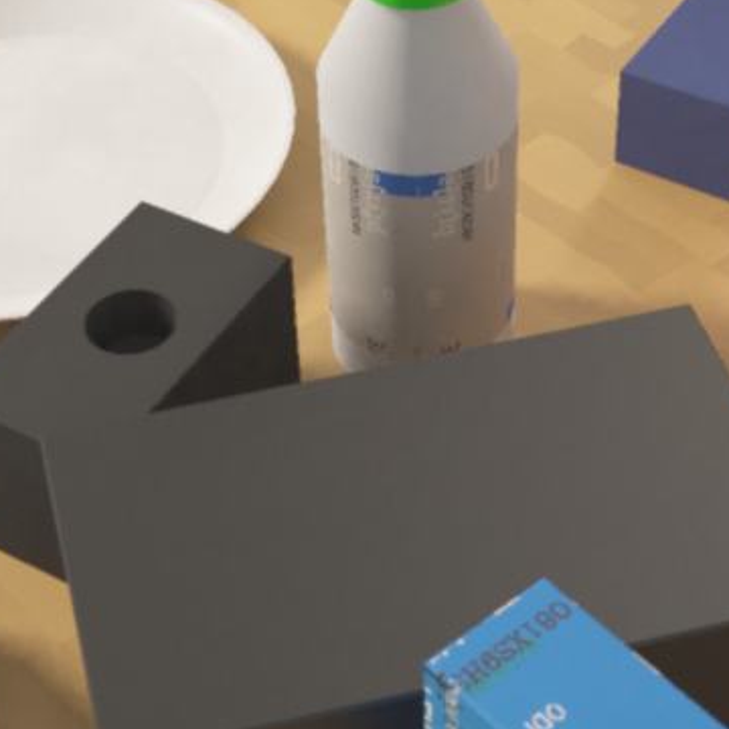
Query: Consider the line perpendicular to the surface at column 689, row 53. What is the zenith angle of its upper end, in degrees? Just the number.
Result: 0
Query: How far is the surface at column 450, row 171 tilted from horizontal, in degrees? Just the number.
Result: 89
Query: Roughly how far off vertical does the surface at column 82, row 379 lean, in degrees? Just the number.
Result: 90
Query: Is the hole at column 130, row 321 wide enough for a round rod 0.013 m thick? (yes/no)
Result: yes
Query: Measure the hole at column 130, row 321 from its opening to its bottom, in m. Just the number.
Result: 0.017
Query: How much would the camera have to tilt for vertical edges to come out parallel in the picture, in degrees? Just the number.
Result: 45
